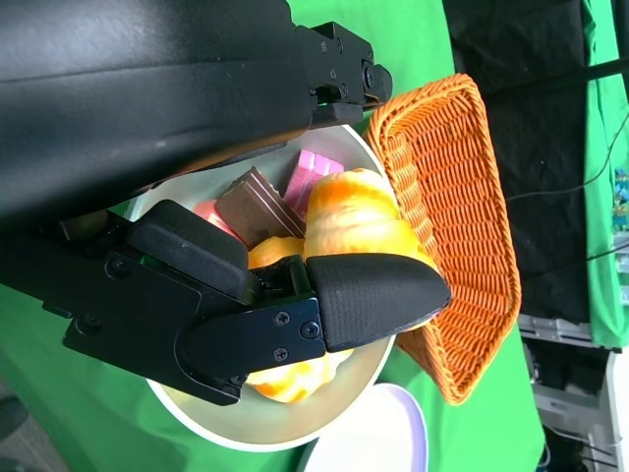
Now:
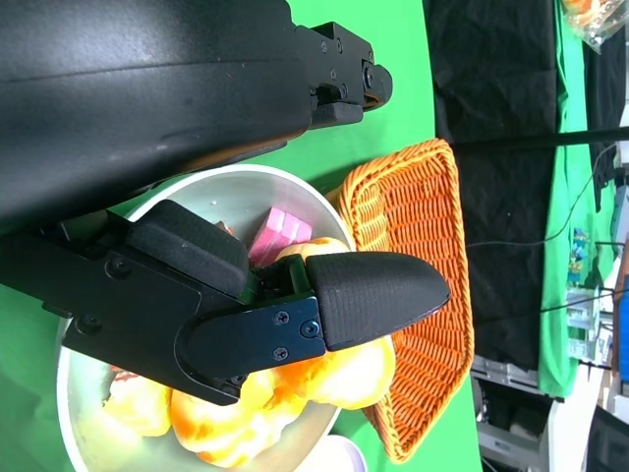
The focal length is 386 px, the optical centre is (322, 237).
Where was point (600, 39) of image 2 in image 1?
out of view
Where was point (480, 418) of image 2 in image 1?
[532, 381]
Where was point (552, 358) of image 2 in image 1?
[604, 308]
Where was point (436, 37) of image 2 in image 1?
out of view
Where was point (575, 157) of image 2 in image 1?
[609, 92]
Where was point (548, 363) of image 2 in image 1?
[601, 313]
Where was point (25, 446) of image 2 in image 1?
[99, 393]
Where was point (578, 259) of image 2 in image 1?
[622, 201]
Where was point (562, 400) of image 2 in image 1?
[620, 350]
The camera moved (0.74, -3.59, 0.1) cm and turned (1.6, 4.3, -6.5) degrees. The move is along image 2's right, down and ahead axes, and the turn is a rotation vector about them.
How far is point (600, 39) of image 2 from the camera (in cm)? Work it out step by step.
Same point in image 1: out of view, so can't triangulate
Depth by eye ≈ 76.1 cm
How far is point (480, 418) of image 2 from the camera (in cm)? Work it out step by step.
Same point in image 1: (532, 381)
Lens distortion: small
Without the rotation = (532, 381) rotated by (-1.6, -4.3, 6.5) degrees = (481, 409)
Shift in y = 409 - 418 = -9 px, too small to triangulate
Depth by eye ≈ 155.4 cm
